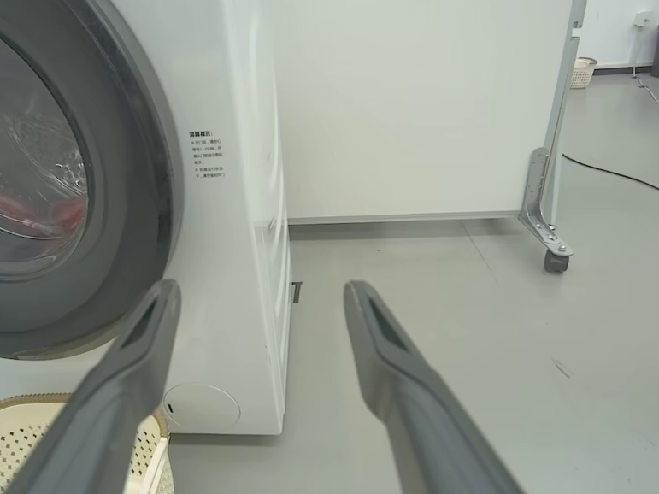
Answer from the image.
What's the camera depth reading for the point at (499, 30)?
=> roughly 82.3 cm
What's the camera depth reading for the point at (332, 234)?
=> roughly 110.9 cm
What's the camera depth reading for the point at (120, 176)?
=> roughly 32.5 cm
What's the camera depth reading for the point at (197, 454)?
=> roughly 55.2 cm
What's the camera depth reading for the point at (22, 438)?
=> roughly 47.0 cm
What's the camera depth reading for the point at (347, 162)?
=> roughly 96.0 cm
